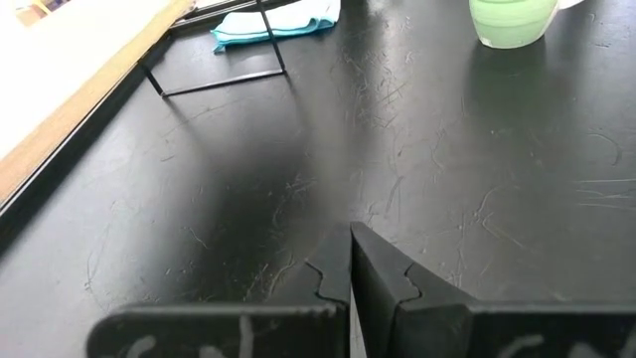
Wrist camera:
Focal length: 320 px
How far is the spot at pixel [305, 47] from me, looking through this camera? Reply in plain English.
Answer: I'd estimate 0.464 meters.
Camera distance of the spot at pixel [211, 26]? Reply in plain English.
Answer: 0.649 meters, roughly.
Depth check: is the spot at pixel [556, 53] in front of the spot at pixel [606, 201] from the camera's point of view? (Y/N)
Answer: N
Distance of the spot at pixel [79, 229] from the lens? Reply in plain English.
Answer: Maybe 0.338 meters.
Would you say the spot at pixel [548, 290] lies more than 0.3 meters from where the camera is? (Y/N)
Answer: N
Tell me how far it is between the spot at pixel [79, 229] and the spot at pixel [556, 53]. Reply in plain English.
Answer: It comes to 0.513 meters.
Distance of the spot at pixel [329, 44] from the lens? Reply in plain English.
Answer: The camera is 0.451 meters from the spot at pixel [329, 44].
Calculate the distance from the spot at pixel [305, 47] to the spot at pixel [606, 201]. Reply in plain English.
Answer: Around 0.391 meters, point to point.
